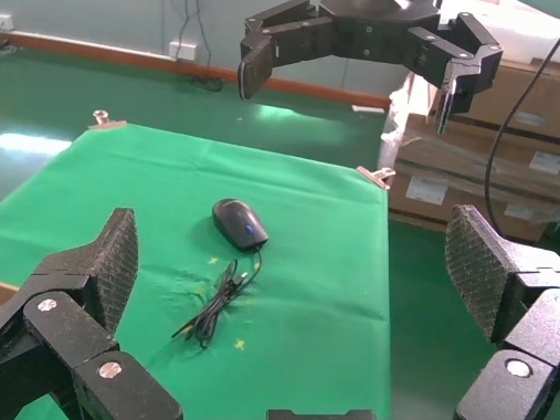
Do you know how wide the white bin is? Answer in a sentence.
There isn't a white bin in this view.
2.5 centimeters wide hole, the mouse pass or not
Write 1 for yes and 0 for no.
0
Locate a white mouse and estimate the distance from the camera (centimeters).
I don't see any white mouse in this image.
